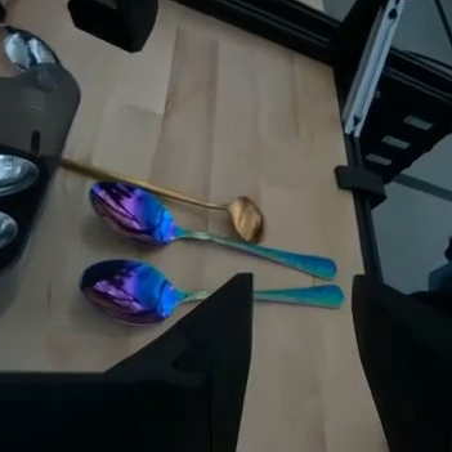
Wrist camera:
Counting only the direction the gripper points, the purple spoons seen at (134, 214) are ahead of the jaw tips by 16.3 centimeters.
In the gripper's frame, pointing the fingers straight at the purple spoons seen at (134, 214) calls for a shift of 10.0 centimeters to the left and 3.2 centimeters down.
